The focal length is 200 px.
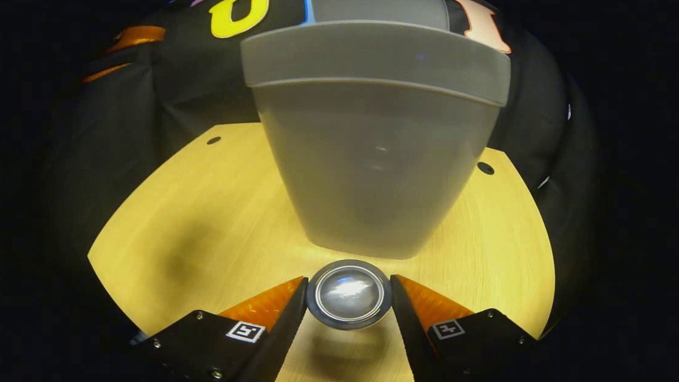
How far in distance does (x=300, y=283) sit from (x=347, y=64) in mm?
161

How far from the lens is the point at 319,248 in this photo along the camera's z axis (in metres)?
0.264

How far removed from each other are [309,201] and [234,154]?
39.7 cm

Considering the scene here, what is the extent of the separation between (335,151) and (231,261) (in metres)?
0.248

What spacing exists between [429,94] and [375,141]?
0.046 meters

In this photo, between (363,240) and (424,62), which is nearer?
(424,62)

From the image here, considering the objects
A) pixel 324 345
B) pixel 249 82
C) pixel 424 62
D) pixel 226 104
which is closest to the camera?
pixel 424 62

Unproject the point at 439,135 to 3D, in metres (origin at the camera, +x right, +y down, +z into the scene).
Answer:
(0.058, -0.037, 0.099)

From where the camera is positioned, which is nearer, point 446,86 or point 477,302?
point 446,86

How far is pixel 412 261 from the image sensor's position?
245 mm

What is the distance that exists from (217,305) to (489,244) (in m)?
0.440

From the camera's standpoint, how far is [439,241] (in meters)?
0.267

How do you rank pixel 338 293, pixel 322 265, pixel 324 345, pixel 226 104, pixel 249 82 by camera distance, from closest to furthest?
pixel 249 82 < pixel 338 293 < pixel 324 345 < pixel 322 265 < pixel 226 104

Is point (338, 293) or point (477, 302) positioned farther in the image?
point (477, 302)

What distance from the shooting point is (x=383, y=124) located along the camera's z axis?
4.02 inches

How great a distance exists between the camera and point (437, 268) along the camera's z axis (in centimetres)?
23.2

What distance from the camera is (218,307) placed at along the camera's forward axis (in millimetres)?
185

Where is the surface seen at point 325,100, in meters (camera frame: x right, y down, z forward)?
(-0.008, -0.057, 0.097)

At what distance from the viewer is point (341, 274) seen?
0.125 meters

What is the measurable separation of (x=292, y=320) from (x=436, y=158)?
14.5cm

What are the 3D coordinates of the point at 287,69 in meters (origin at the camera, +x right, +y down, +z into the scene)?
(-0.029, -0.074, 0.083)

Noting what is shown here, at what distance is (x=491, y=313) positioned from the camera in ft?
0.185

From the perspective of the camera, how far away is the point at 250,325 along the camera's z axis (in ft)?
0.216
